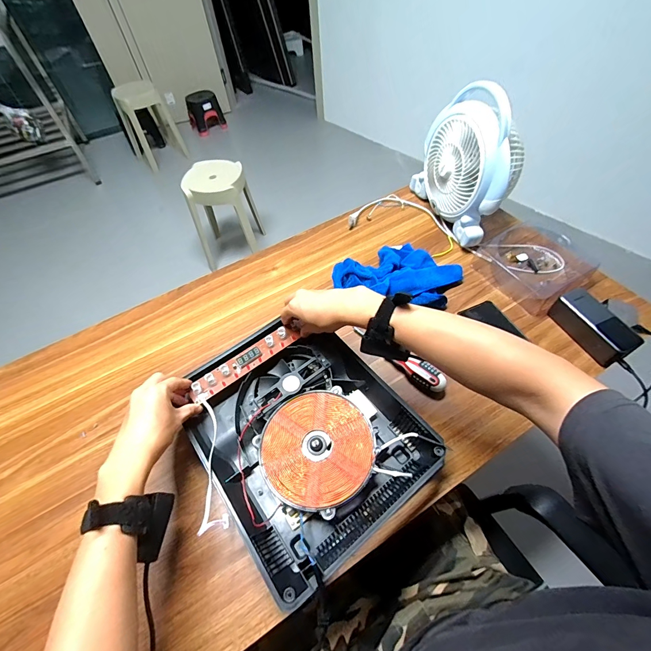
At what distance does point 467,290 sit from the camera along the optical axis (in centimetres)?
67.3

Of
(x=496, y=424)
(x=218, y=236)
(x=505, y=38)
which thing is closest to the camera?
(x=496, y=424)

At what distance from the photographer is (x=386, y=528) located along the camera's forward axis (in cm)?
45.1

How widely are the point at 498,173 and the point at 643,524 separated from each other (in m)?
0.575

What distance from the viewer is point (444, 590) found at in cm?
53.5

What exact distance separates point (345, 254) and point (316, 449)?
0.444 m

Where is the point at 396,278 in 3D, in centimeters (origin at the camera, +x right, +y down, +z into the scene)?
(13.0, -8.6, 62.2)

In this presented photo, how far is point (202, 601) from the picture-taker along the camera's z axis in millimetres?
420

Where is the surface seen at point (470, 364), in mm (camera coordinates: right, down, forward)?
(160, 43, 373)

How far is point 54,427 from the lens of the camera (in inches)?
22.11

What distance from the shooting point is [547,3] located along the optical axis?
0.988m

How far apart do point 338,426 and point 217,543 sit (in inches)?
8.71

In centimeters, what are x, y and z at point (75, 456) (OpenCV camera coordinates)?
(-39.2, 20.5, 53.1)

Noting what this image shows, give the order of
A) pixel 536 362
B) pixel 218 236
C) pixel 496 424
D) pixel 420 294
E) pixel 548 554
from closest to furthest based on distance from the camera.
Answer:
pixel 536 362
pixel 496 424
pixel 420 294
pixel 548 554
pixel 218 236

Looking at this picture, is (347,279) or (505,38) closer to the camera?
(347,279)

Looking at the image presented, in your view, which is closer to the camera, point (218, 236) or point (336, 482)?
point (336, 482)

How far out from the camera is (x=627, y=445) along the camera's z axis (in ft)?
0.882

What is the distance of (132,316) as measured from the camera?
2.239 feet

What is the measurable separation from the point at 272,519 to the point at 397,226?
2.130 ft

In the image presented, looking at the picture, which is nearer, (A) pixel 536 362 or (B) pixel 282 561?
(A) pixel 536 362

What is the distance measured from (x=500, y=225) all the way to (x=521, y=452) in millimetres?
506

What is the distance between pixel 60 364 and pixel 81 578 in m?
0.453

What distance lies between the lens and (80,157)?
2.251 m
